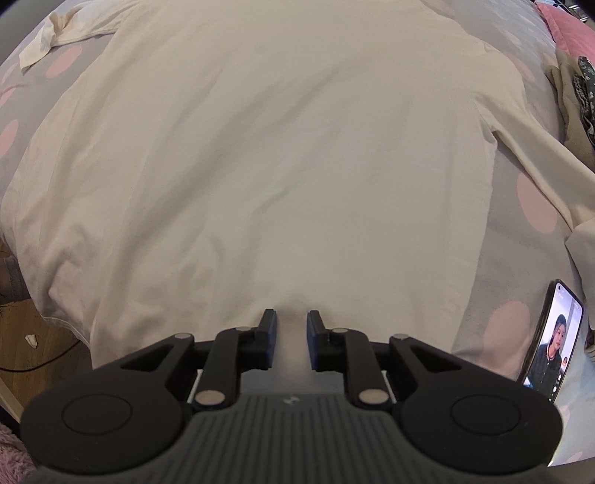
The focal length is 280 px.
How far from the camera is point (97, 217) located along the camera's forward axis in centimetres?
17.7

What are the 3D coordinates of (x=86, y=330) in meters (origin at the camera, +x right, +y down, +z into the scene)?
(-0.166, 0.064, 0.172)

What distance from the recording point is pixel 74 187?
0.181m

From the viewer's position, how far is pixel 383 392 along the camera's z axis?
0.190ft

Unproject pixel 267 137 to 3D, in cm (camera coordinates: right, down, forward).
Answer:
(-1.9, -8.2, 19.3)

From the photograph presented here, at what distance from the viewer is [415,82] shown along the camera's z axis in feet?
0.744

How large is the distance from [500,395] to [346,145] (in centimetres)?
18.9

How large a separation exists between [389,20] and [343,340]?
38.7 cm

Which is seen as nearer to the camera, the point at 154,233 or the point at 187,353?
the point at 187,353

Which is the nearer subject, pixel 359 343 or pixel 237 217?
pixel 359 343

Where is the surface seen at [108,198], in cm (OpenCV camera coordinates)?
(-14.4, -4.0, 17.9)

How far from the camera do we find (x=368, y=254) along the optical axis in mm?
182

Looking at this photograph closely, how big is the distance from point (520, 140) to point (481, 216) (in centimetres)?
14.4

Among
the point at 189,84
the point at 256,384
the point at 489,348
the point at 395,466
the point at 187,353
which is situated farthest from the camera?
the point at 189,84

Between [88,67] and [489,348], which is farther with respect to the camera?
[88,67]

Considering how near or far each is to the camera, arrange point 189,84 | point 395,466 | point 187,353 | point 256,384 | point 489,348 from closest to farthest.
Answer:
point 395,466
point 187,353
point 256,384
point 489,348
point 189,84

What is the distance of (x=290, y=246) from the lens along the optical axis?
179 mm

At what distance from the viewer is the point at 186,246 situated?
174 mm

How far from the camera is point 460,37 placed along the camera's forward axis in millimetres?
267

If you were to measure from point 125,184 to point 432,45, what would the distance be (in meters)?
0.377

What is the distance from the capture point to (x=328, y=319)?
0.172 meters

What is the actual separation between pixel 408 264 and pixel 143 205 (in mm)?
191

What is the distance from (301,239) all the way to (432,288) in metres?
0.100
